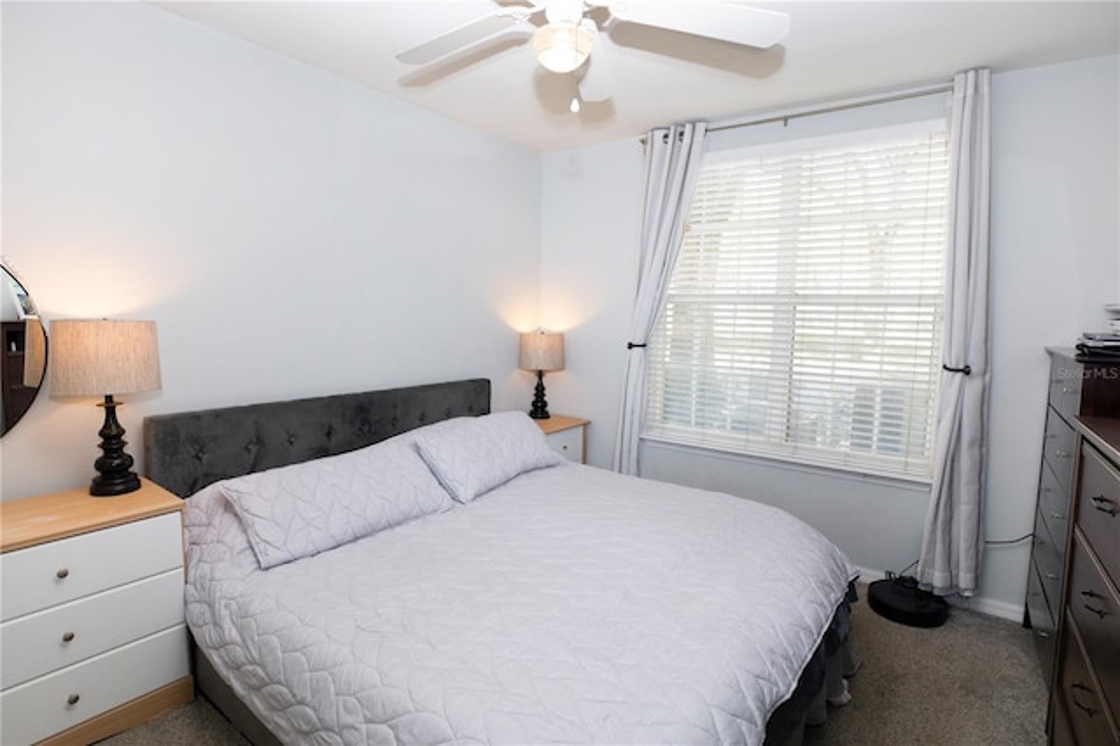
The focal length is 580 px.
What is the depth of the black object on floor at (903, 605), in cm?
272.5
